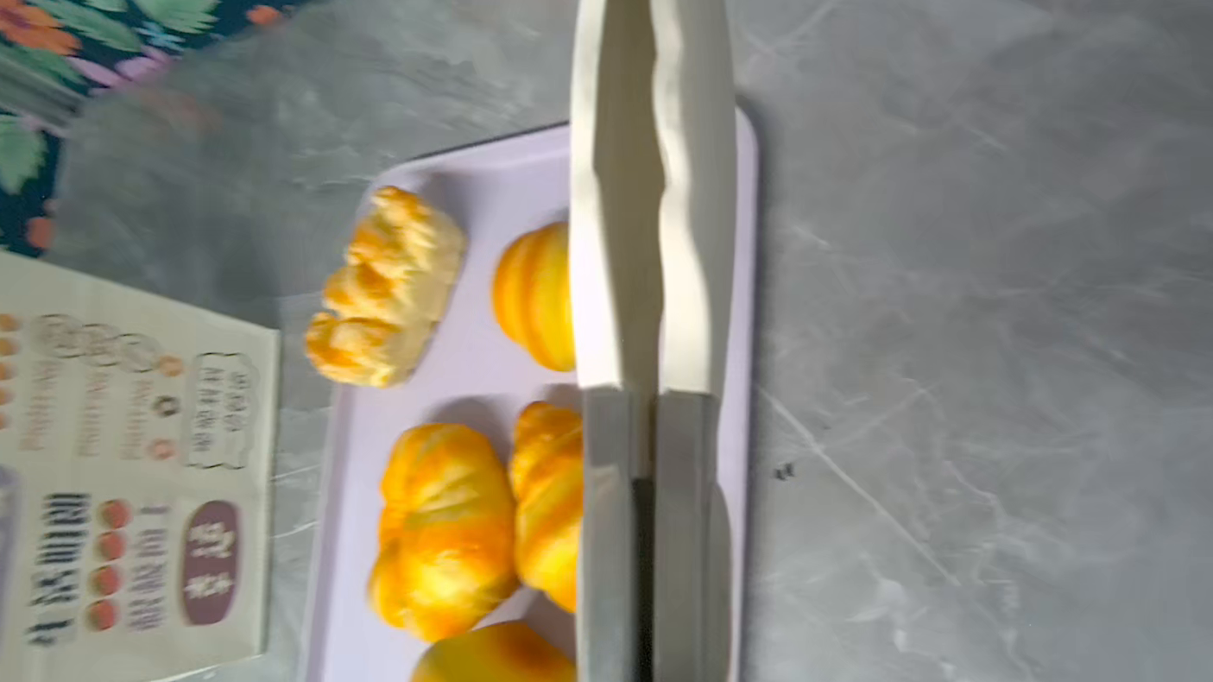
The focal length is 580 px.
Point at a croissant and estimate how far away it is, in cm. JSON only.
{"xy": [550, 428], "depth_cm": 27.8}
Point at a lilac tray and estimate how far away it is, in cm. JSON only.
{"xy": [498, 183], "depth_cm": 35.6}
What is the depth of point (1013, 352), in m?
0.233
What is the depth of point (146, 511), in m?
0.336
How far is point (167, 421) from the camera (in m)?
0.351
